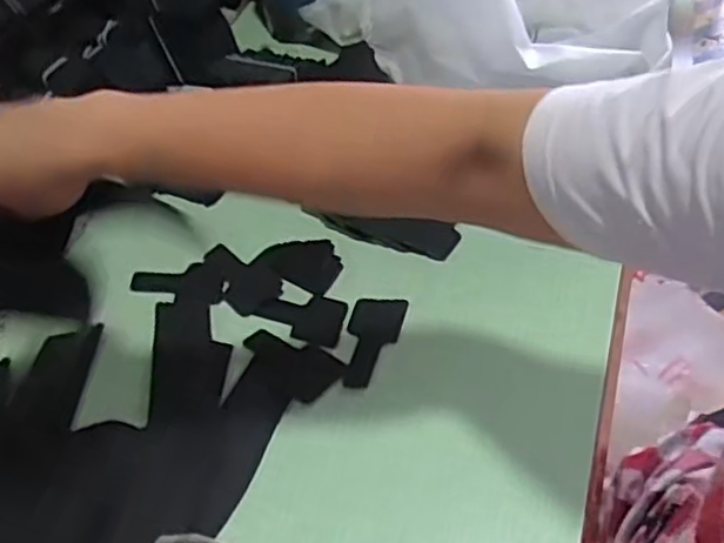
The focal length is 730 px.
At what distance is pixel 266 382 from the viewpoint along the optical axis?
24.23 inches

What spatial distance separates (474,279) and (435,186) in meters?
0.258

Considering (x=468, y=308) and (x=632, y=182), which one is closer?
(x=632, y=182)

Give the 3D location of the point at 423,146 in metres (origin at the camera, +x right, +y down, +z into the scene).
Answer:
(0.033, -0.066, 0.384)

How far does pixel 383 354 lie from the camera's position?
607mm

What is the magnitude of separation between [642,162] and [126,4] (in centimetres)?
64.9

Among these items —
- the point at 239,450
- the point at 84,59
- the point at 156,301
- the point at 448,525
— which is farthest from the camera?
the point at 84,59

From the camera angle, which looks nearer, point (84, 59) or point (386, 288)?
point (386, 288)

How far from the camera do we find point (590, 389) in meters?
0.557

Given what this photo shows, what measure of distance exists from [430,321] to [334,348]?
0.083 metres

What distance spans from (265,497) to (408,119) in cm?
30.5

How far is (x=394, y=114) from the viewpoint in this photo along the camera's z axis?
1.260 feet

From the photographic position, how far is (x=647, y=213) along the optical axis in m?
0.297

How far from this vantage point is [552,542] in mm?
494

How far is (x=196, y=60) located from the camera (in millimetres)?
844

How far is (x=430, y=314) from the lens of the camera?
62.7 cm

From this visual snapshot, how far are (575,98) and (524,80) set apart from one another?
0.375 meters

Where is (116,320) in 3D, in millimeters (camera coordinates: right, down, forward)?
(-211, 41, 671)

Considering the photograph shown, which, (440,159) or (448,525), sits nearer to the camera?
(440,159)

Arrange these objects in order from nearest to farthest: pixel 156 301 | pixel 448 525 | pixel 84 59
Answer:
pixel 448 525, pixel 156 301, pixel 84 59

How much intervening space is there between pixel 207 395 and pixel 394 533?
0.634 feet

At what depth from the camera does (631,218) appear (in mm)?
305

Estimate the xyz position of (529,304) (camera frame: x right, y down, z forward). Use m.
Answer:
(0.142, 0.028, 0.612)
